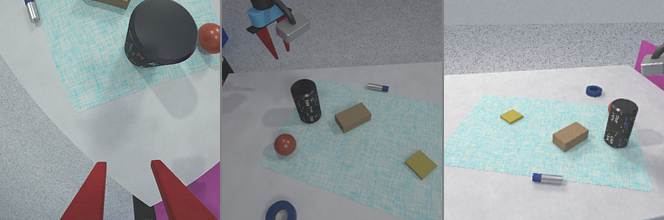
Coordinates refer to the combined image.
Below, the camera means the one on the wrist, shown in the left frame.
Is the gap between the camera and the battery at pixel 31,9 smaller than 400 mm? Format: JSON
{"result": true}
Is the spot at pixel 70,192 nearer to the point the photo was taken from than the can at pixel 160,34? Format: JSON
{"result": false}
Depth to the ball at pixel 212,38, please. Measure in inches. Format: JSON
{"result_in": 5.9}
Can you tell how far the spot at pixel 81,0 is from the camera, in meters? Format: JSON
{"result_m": 0.193}
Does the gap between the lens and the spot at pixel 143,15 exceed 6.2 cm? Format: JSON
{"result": true}
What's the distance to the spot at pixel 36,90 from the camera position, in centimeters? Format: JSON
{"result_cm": 24.4}
